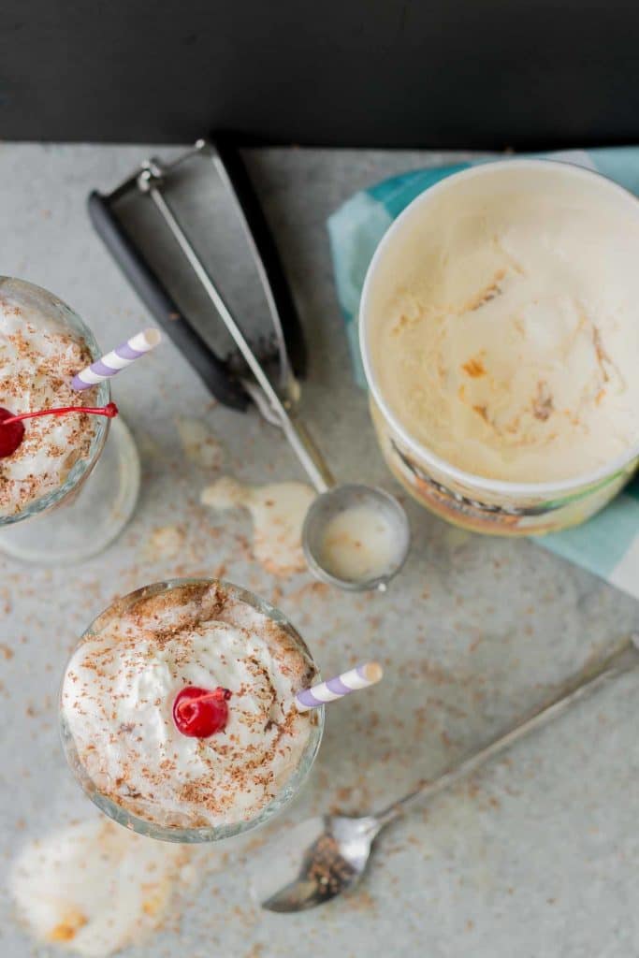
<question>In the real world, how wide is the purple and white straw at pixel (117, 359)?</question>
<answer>About 0.7 cm.</answer>
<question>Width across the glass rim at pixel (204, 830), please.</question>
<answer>About 9.0 cm.</answer>
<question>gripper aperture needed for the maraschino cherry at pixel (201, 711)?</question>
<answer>About 1.9 cm.</answer>
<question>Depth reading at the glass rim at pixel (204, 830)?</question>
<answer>About 54.5 cm.</answer>
